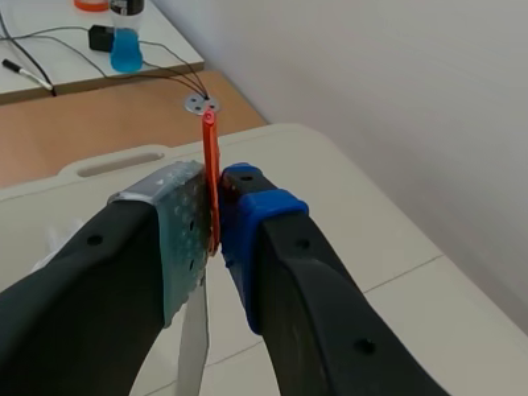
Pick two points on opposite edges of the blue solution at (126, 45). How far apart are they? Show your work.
Physical span ≈ 9.2 cm
Opposite edges: (126, 28), (126, 71)
Apparent span = 71 - 28 = 43 px
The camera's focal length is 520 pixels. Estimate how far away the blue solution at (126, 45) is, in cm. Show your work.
Depth = focal length * physical span / apparent span = 520 * 9.2 / 43 = 111.3 cm
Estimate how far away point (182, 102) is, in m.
1.087
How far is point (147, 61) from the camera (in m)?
1.164
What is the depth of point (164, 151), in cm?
63.4
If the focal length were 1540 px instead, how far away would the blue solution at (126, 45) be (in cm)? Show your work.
Depth = focal length * physical span / apparent span = 1540 * 9.2 / 43 = 329.5 cm
